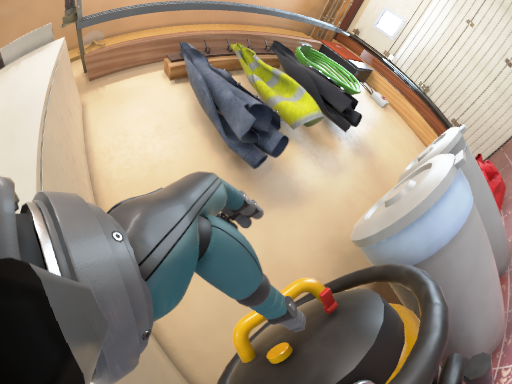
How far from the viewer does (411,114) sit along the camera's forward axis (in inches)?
65.13

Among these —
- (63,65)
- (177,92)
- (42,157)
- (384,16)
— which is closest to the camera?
(42,157)

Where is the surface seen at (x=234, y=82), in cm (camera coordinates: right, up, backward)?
(-8.8, 45.1, -76.7)

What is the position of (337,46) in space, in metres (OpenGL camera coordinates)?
(0.876, 1.564, -1.720)

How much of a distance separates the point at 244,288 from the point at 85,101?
1.221m

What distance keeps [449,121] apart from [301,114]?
1.953 meters

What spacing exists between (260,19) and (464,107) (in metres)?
2.386

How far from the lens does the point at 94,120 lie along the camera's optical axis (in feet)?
2.350

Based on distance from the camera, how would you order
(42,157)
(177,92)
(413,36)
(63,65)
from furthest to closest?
(413,36), (177,92), (63,65), (42,157)

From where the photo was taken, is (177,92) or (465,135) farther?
(465,135)

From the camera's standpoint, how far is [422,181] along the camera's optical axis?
353 mm

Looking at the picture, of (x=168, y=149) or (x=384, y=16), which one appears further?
(x=384, y=16)

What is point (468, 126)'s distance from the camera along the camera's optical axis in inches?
48.36

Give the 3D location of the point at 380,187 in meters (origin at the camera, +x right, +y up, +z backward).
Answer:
(0.704, 0.025, -1.025)

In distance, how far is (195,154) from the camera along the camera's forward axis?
30.74 inches

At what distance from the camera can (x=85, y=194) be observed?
0.475 metres

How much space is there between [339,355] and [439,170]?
1.347 feet

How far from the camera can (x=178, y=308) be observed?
50.6 centimetres

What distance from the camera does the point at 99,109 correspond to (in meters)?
0.752

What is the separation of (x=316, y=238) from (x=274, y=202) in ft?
0.698

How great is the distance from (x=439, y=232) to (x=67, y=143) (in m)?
0.952

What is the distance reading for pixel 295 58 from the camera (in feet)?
3.722

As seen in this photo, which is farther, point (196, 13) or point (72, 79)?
point (196, 13)
